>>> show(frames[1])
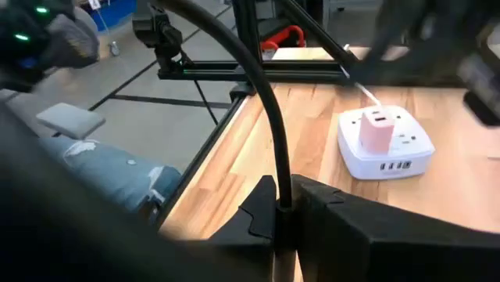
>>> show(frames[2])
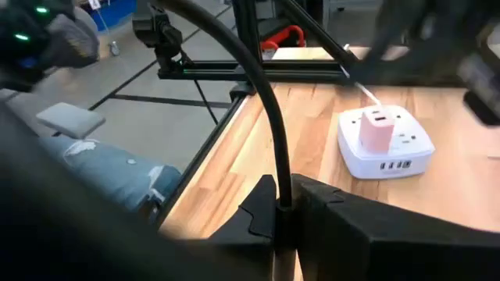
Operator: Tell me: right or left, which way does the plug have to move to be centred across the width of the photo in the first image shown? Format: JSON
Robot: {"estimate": "left"}
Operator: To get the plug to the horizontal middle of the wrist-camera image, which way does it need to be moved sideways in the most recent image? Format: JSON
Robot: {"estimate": "left"}
